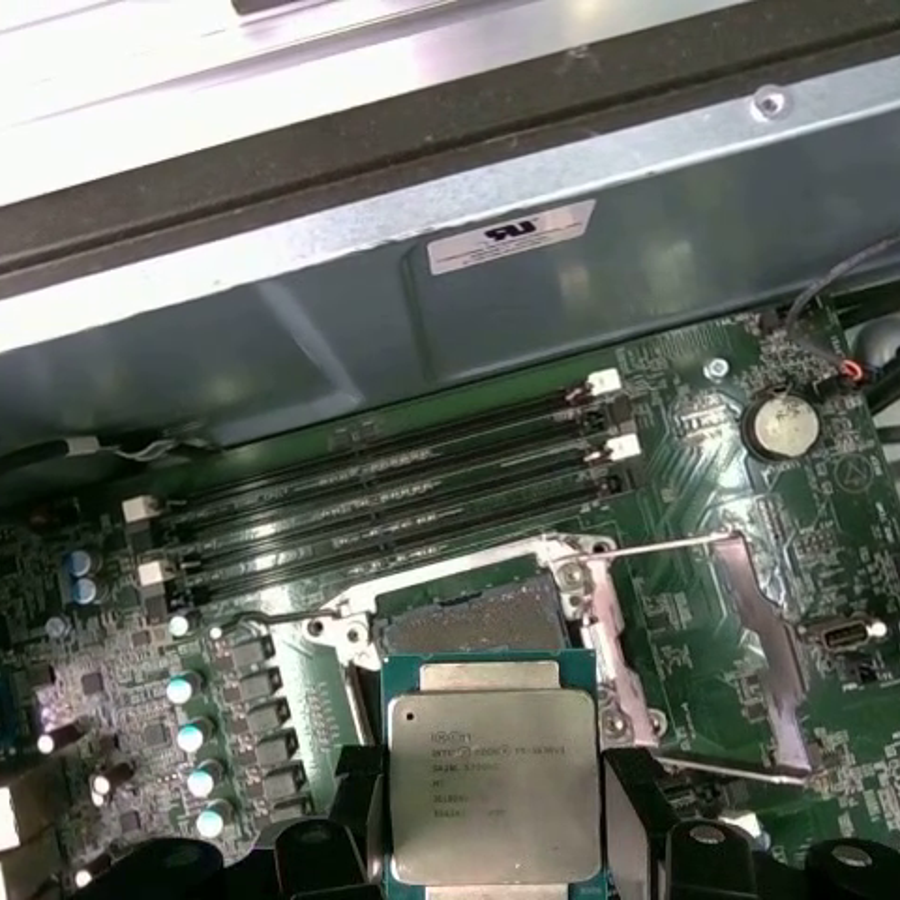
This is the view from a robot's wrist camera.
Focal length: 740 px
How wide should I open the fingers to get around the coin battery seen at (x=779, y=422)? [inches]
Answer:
1.0
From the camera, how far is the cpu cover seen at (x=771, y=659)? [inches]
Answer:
9.1
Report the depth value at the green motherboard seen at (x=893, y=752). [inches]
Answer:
8.9
